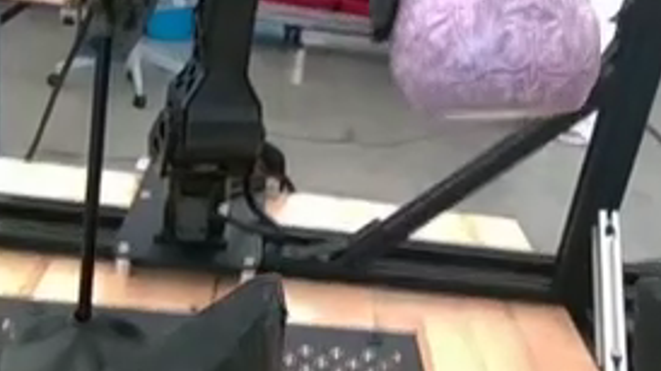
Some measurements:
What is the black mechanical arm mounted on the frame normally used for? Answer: A mechanical arm of this kind is normally used for moving and handling objects.
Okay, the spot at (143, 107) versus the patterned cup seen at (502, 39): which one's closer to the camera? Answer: The patterned cup seen at (502, 39)
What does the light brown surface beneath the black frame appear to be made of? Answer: The light brown surface appears to be made of wood.
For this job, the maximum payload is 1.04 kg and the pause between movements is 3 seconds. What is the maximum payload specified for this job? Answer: 1.04 kg
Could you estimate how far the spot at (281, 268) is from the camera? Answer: 726 millimeters
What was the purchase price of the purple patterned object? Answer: The photo cannot show its price.
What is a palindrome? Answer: A palindrome is a word or phrase that reads the same forwards and backwards.
